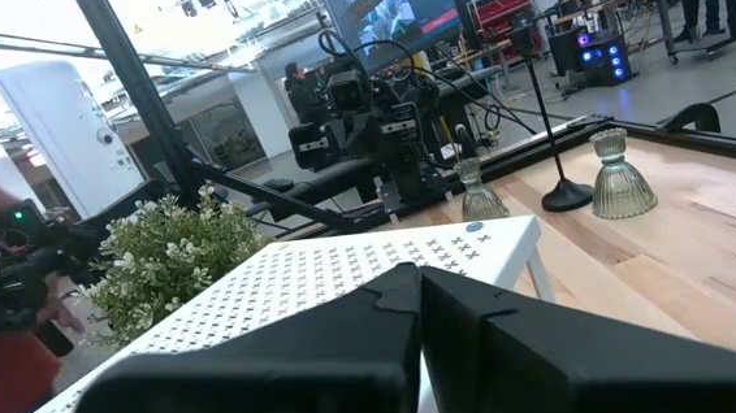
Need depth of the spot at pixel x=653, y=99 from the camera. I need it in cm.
346 centimetres.
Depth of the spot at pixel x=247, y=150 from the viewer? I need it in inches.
185 inches.
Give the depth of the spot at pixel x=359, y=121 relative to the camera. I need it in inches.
23 inches.
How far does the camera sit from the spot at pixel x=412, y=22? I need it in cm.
111 centimetres.
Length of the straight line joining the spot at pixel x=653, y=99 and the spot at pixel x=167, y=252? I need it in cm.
412 centimetres.
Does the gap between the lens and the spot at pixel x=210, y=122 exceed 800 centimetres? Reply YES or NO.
NO.
